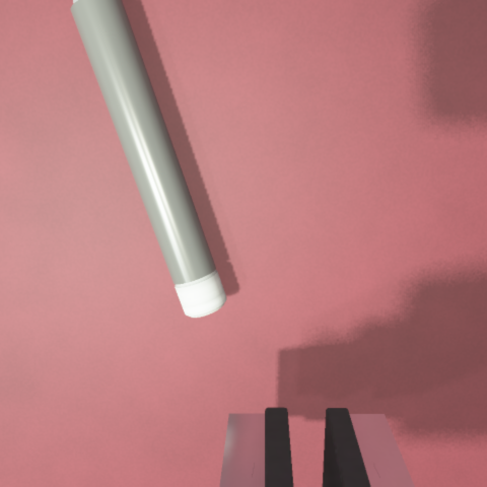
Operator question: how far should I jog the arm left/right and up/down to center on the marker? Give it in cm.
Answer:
Left by 3.8 centimeters; up by 7.1 centimeters.
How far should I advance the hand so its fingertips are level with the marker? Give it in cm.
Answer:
1.7 centimeters.
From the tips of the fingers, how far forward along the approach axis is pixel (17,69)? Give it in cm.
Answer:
3.0 centimeters.
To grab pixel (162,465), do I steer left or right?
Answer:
Left.
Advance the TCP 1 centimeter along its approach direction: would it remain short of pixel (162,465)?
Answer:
Yes.
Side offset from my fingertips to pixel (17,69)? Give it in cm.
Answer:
Left by 7.4 centimeters.
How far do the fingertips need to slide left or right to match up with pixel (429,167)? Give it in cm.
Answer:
Right by 3.5 centimeters.
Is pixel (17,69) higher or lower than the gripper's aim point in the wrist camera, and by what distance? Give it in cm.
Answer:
Up by 9.1 centimeters.
